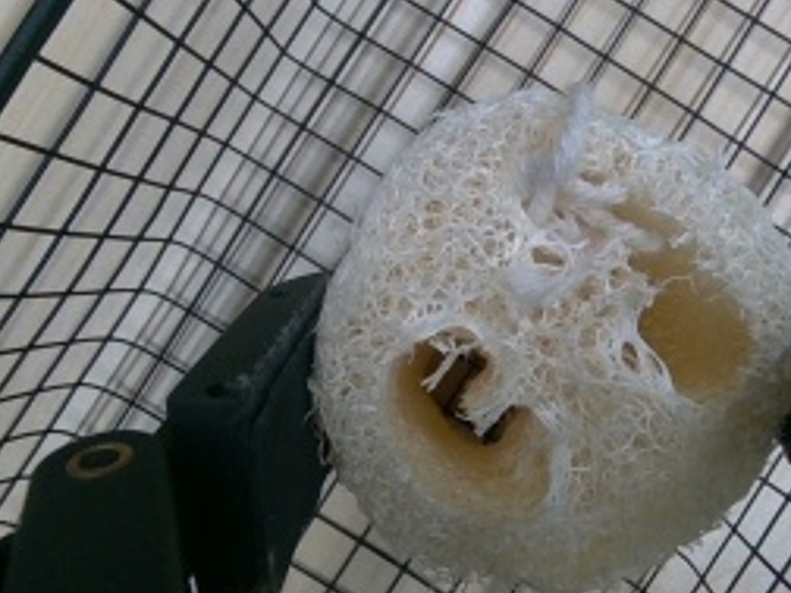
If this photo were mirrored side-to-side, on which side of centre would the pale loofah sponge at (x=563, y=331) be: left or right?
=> Left
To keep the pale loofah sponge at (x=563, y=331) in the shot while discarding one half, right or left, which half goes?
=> Left
